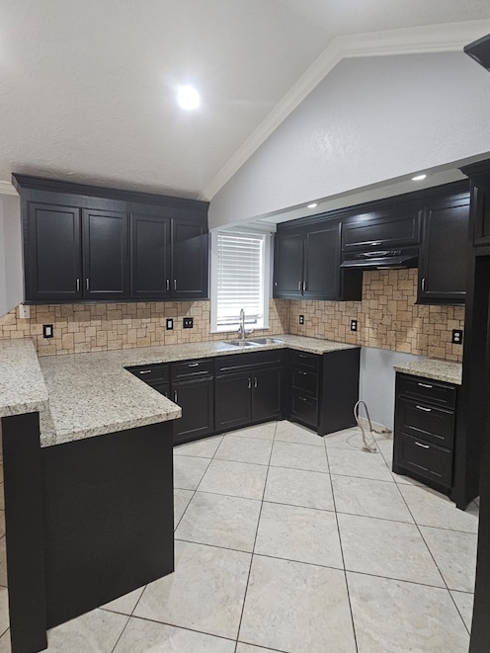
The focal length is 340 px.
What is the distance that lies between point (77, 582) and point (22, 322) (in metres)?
2.11

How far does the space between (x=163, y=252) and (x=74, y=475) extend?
86.2 inches

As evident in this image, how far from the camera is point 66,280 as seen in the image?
9.00 feet

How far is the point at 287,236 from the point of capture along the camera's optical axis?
4233 mm

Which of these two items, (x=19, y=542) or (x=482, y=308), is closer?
(x=19, y=542)

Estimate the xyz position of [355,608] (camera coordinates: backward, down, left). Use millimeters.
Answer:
(-1741, 1331, -514)

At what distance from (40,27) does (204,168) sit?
153cm

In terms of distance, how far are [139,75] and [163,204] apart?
1323 mm

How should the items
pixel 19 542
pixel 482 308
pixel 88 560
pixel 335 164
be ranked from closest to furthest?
pixel 19 542, pixel 88 560, pixel 335 164, pixel 482 308

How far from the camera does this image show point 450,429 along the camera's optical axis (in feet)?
8.60

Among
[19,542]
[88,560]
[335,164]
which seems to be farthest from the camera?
[335,164]

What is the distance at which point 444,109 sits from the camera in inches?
61.9

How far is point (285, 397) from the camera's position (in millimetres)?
4002

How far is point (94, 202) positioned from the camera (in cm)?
281

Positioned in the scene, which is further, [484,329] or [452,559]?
[484,329]

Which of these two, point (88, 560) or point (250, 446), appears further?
point (250, 446)

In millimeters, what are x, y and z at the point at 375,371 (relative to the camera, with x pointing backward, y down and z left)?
(-3817, 473, -1390)

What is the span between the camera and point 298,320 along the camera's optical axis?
4.65 m

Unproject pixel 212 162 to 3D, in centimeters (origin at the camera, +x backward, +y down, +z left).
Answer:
(-287, -142, 28)

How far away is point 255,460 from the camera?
309 cm

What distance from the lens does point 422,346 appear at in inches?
133

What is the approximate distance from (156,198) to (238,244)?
1326mm

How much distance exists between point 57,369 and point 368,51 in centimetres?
278
